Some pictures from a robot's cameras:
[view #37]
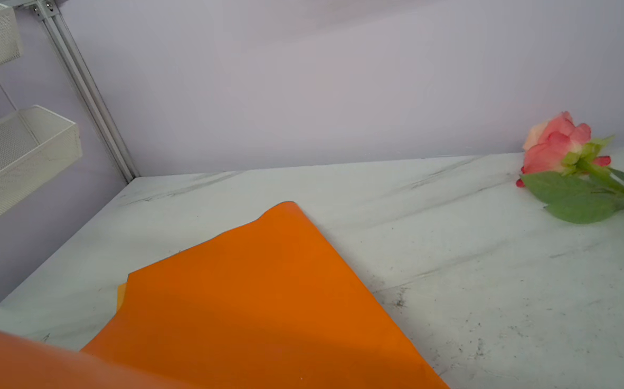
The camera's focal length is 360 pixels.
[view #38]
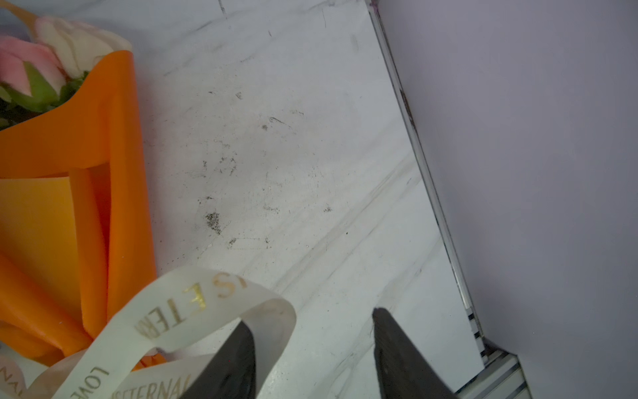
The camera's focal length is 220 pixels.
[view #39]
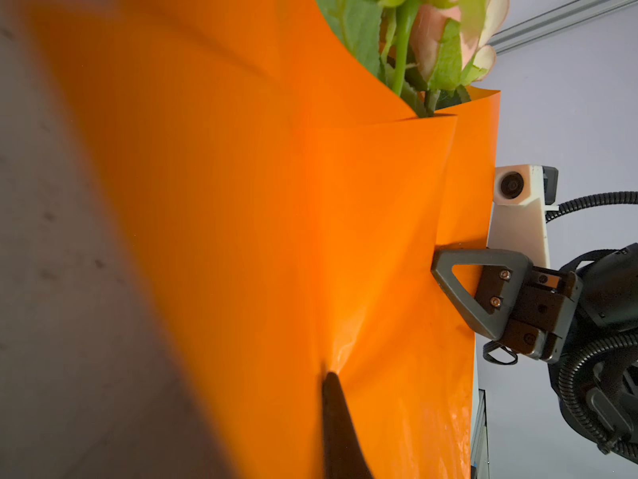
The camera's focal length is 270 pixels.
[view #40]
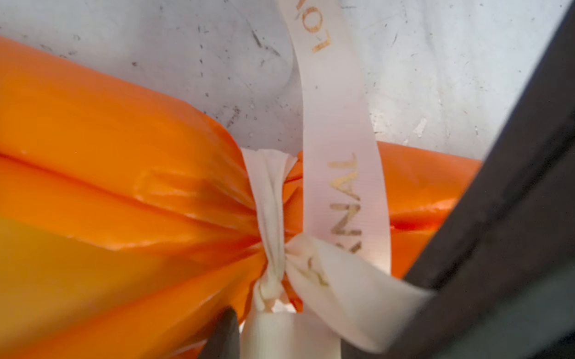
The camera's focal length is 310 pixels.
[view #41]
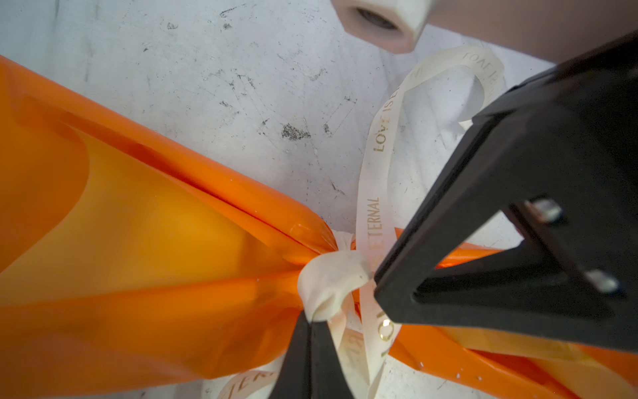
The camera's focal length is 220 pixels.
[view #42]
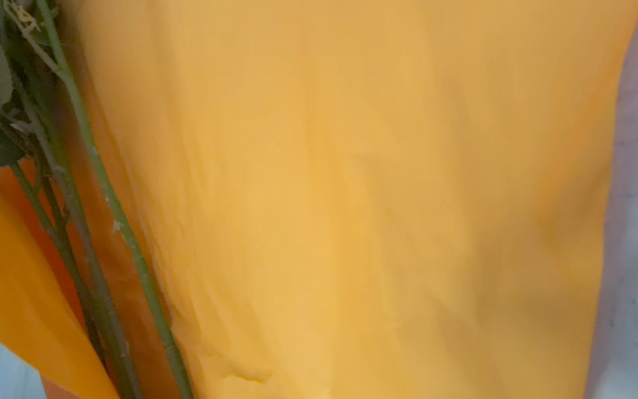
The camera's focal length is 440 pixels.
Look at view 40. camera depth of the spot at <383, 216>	9 centimetres
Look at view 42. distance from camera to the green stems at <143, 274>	28 centimetres
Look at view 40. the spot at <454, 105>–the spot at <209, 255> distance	14 centimetres
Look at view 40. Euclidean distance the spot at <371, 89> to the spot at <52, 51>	13 centimetres
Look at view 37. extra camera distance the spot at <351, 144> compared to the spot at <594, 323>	28 centimetres
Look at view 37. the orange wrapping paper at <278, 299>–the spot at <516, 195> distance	29 centimetres
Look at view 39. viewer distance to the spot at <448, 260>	18 centimetres
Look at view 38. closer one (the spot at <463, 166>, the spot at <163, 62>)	the spot at <163, 62>
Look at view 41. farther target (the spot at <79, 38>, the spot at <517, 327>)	the spot at <79, 38>
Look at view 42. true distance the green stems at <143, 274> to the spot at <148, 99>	9 centimetres
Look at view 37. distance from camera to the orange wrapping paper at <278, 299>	37 centimetres
